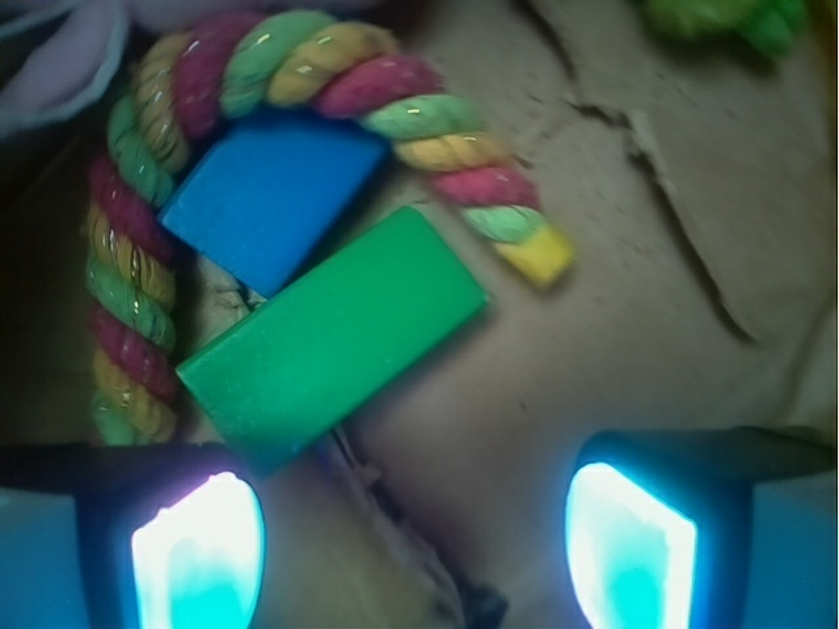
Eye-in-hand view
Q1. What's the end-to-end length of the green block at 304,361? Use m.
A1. 0.065

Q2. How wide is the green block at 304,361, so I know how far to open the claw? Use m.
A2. 0.030

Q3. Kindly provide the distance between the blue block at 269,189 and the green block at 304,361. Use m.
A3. 0.040

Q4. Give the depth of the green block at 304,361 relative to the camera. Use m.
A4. 0.095

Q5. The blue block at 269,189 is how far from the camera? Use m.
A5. 0.098

